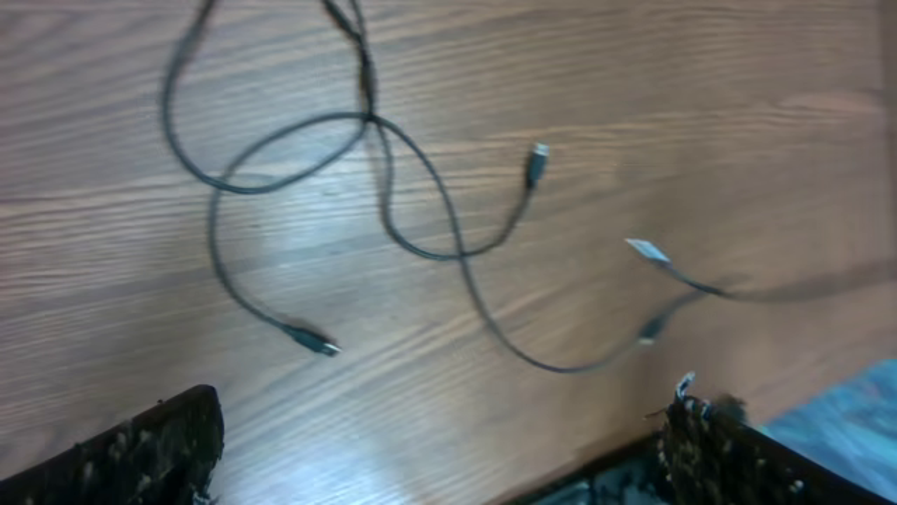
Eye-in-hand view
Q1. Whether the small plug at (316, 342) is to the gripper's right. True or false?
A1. false

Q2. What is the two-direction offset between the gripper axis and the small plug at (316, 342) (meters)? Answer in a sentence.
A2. The gripper should go 0.113 m left and 0.164 m down.

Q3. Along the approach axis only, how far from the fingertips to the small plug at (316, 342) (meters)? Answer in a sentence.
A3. That'd be 0.239 m.

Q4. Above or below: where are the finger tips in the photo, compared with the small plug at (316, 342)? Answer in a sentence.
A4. The finger tips appear below the small plug at (316, 342) in the photo.

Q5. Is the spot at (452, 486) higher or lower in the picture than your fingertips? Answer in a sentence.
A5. In the picture, the spot at (452, 486) appears lower than the fingertips.

